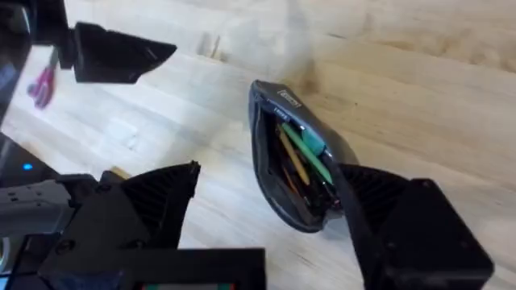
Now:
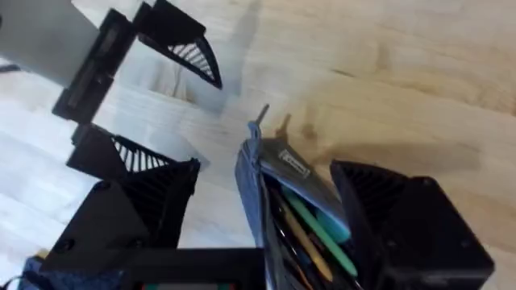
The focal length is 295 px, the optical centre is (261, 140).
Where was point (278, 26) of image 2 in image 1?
[291, 2]
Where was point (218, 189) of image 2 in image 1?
[237, 125]
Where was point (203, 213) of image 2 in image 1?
[225, 142]
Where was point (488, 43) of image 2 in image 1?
[453, 8]
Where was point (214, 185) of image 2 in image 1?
[234, 122]
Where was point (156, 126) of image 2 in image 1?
[197, 79]
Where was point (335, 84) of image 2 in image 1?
[330, 44]
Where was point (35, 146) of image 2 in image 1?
[116, 94]
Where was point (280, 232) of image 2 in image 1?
[274, 148]
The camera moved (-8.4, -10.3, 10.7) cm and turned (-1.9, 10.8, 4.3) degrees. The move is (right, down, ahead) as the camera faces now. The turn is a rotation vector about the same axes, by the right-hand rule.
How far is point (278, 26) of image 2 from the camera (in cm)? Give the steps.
In image 1: (291, 2)
Lens distortion: small
Corrected for the turn = (291, 2) rotated by (1.9, -10.8, -4.3) degrees = (224, -10)
Parallax in x = 224 - 278 = -54 px
Pixels from centre = 224 - 261 = -37 px
Depth = (focal length · move right - pixels from centre · move ahead) / parallax = (295 · (-8.4) - (-37) · 10.7) / (-54) = (-2478 - (-395.9)) / (-54) = -2082.1 / (-54) = 38.6 cm
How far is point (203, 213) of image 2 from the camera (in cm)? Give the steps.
In image 1: (225, 142)
Lens distortion: small
Corrected for the turn = (225, 142) rotated by (1.9, -10.8, -4.3) degrees = (166, 137)
Parallax in y = 137 - 213 = -76 px
Pixels from centre = 137 - 140 = -3 px
Depth = (focal length · move down - pixels from centre · move ahead) / parallax = (295 · (-10.3) - (-3) · 10.7) / (-76) = (-3038.5 - (-32.1)) / (-76) = -3006.4 / (-76) = 39.6 cm
